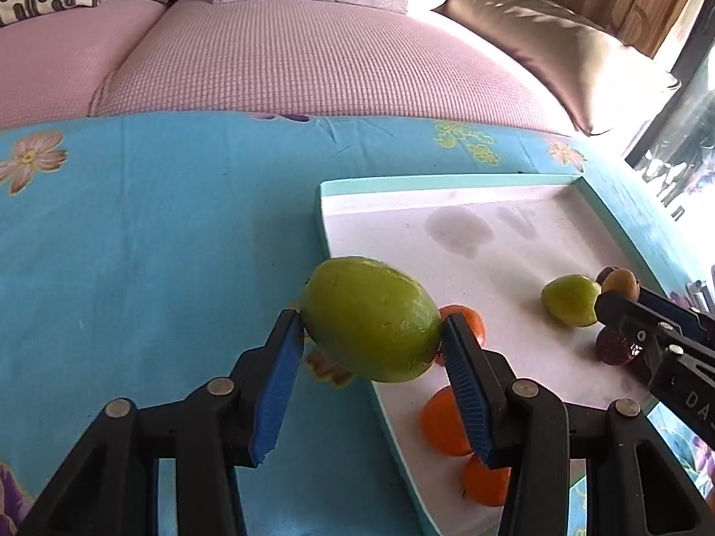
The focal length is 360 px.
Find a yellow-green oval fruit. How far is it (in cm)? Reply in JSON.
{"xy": [373, 319], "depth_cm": 10.3}
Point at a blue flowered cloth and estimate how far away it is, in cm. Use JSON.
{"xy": [75, 267], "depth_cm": 17.1}
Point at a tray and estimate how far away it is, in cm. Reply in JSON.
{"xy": [483, 240], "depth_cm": 27.7}
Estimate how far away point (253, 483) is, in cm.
13.2
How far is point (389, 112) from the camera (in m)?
0.410
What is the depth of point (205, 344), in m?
0.174
